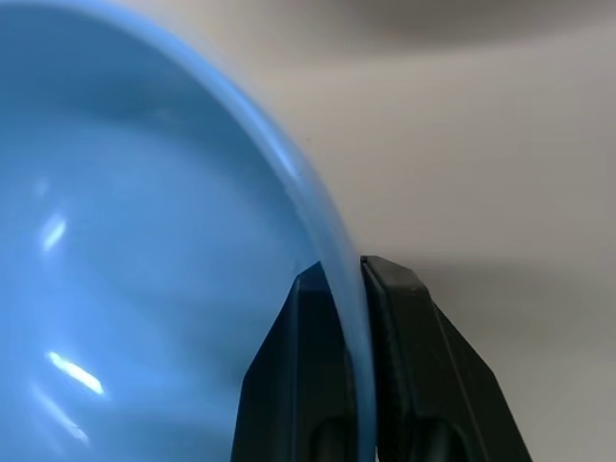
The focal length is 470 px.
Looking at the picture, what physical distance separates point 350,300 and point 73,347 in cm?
10.5

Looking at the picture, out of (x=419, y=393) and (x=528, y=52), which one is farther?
(x=528, y=52)

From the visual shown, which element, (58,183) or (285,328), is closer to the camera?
(285,328)

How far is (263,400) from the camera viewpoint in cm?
6.1

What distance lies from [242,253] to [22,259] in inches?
2.80

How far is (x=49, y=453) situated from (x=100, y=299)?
48 mm

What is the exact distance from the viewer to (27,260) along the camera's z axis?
0.440ft

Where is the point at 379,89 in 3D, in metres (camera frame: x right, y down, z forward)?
(0.021, -0.041, 0.133)

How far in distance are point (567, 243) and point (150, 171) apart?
0.104m

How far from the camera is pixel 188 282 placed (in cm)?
12.2

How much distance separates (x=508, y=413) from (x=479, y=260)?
2.51 inches

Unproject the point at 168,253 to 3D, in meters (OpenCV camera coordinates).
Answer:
(-0.037, 0.006, 0.122)

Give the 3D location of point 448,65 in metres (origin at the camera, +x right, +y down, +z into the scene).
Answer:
(0.038, -0.045, 0.124)

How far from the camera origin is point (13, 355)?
0.137 meters

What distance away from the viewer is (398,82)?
0.431 feet

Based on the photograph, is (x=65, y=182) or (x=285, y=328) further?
(x=65, y=182)

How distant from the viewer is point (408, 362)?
6.3 centimetres

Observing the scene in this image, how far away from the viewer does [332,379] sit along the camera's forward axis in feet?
0.205

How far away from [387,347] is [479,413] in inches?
0.57

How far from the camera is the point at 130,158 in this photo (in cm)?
11.7

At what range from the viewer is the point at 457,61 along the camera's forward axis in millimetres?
123
